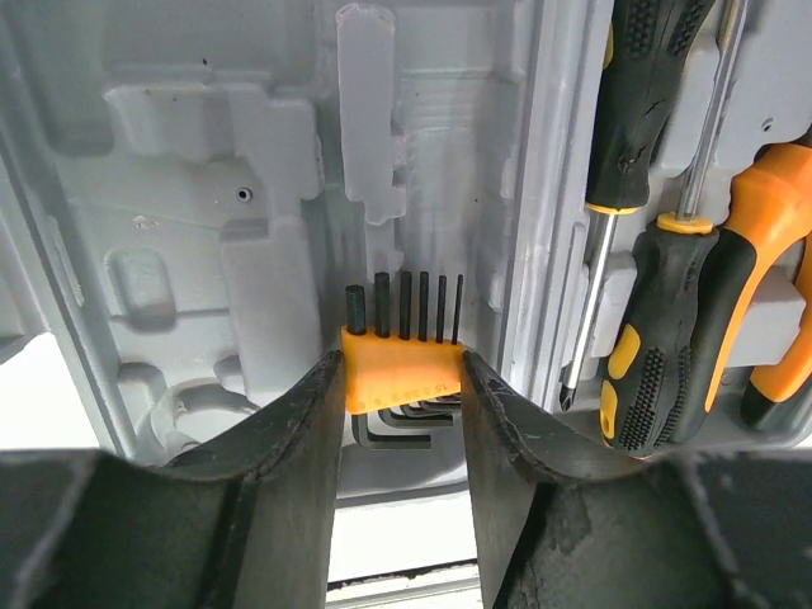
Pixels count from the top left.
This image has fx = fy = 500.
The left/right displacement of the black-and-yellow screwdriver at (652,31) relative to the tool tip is 0.055 m right.
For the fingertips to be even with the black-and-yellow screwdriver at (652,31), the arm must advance 0.031 m.
